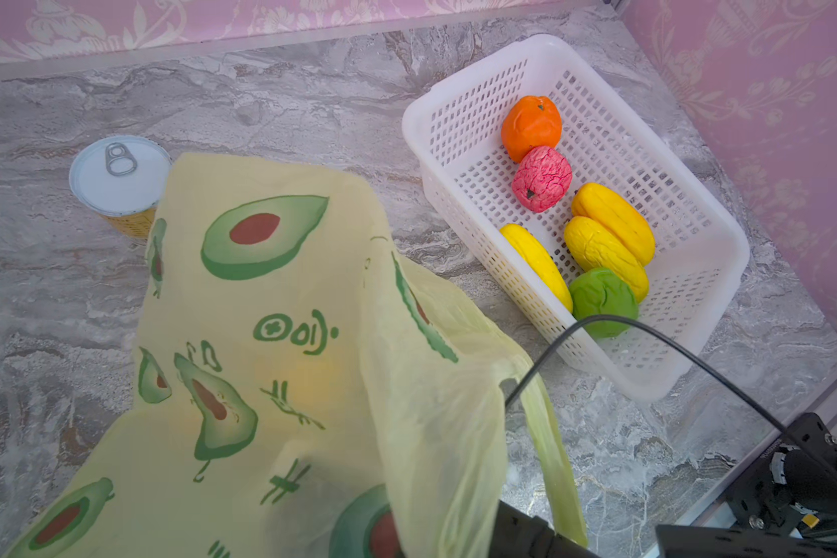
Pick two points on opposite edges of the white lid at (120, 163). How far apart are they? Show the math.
Physical size ≈ 7.3 cm
Opposite edges: (108, 215), (128, 135)
Apparent size = √((128 - 108)² + (215 - 135)²) = 82 px
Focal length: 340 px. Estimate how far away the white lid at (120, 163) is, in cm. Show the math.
Distance = focal length × physical size / apparent size = 340 × 7.3 / 82 = 30.3 cm
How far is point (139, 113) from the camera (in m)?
0.37
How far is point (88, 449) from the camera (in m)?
0.28
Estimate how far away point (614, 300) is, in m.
0.36
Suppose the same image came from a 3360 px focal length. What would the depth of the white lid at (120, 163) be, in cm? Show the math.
Distance = focal length × physical size / apparent size = 3360 × 7.3 / 82 = 299.1 cm
